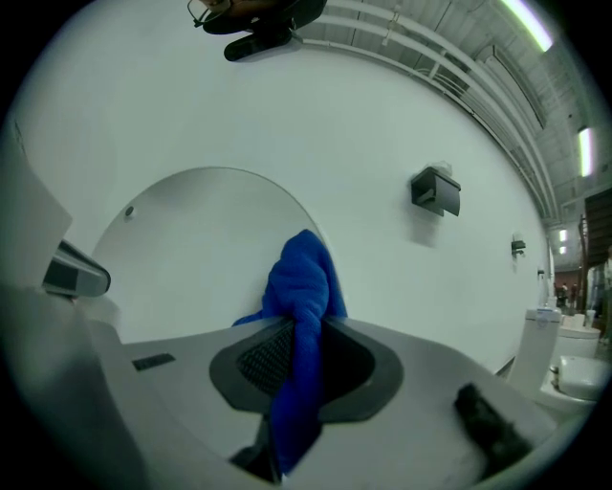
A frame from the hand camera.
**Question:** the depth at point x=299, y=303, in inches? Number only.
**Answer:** 3.9

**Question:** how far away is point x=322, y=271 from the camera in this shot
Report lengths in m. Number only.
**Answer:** 0.114

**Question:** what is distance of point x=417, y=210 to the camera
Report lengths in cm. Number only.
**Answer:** 44.8

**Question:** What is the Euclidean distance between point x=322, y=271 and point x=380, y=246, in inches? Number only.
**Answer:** 14.6

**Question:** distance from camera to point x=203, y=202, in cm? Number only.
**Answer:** 40.4

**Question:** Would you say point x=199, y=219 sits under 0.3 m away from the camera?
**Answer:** No.

